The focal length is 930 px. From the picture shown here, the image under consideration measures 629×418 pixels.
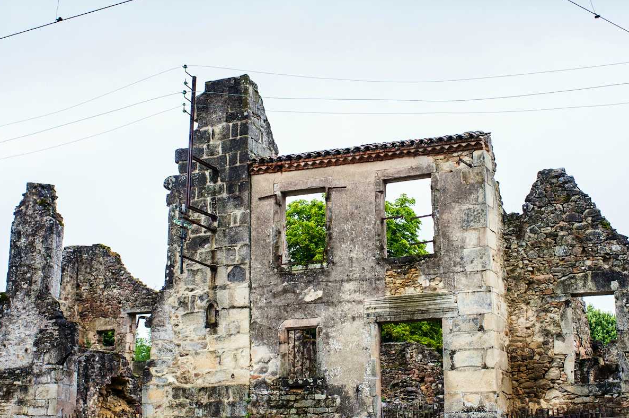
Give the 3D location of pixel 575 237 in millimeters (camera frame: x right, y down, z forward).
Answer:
(5398, 588, 19045)

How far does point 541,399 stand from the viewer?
18.6 m

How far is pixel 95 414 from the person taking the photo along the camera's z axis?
999 inches

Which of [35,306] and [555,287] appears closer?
[555,287]

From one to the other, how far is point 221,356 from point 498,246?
20.4 feet

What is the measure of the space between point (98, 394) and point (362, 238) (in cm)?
1068

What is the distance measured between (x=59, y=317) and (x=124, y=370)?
3.31 meters

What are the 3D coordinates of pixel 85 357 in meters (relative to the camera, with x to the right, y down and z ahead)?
(-6.20, 4.02, 25.26)

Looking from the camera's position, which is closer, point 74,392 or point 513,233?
point 513,233

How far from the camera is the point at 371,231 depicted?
18813 mm

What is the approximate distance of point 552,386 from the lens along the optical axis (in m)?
18.5

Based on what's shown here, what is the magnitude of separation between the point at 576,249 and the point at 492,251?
6.71 ft

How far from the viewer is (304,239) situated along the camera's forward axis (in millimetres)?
34138

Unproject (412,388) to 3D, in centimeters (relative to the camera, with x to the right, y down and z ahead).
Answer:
(284, 521, 2686)

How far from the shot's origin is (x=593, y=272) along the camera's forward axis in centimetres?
1870

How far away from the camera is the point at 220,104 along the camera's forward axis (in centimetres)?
2084

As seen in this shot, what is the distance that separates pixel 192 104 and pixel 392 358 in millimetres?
10727

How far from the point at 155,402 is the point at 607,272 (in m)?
9.81

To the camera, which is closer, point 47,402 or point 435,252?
point 435,252

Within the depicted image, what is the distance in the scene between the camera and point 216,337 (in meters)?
19.6

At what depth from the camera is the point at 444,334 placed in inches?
704
